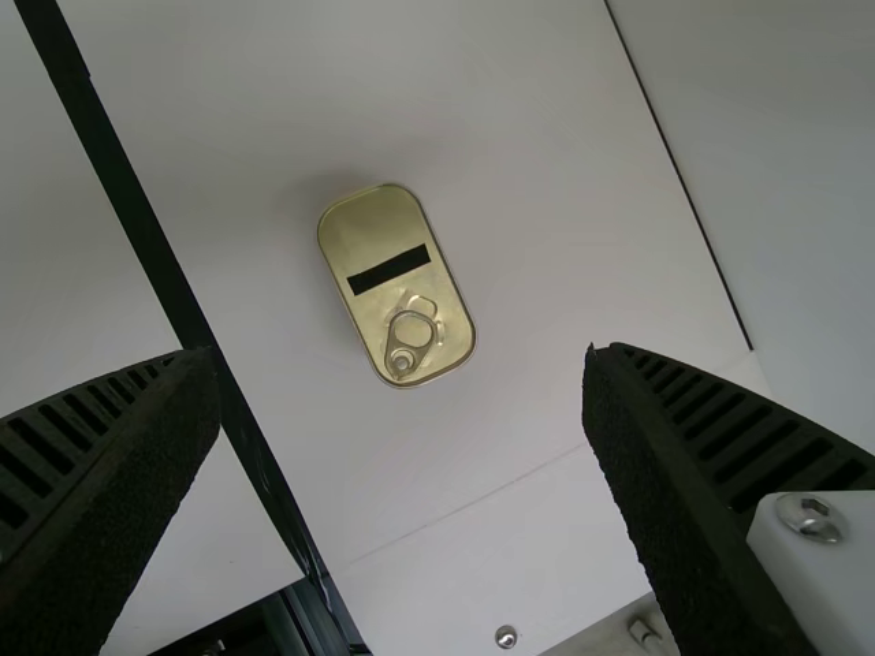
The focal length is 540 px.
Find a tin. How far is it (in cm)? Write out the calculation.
Pixel: (394, 286)
Opposite edges: (355, 193), (437, 376)
Span in the image = sqrt((437 - 355)**2 + (376 - 193)**2) = 201 px
Real span ~ 10.0 cm
Depth = focal length * real span / span in the image = 540 * 10.0 / 201 = 26.9 cm
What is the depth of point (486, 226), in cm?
32.7
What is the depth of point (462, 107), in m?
0.324
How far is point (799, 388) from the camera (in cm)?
32.9
